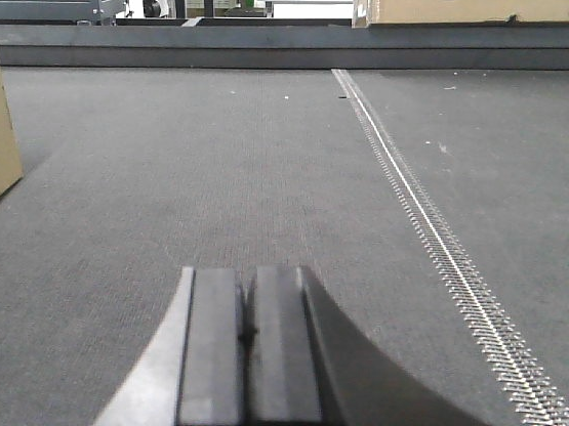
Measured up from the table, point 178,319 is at 158 millimetres.
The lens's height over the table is 220 millimetres.
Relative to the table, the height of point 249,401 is 159 millimetres.
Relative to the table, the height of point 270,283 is 158 millimetres.
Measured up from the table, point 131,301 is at 0 millimetres.
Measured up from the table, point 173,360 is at 159 millimetres.
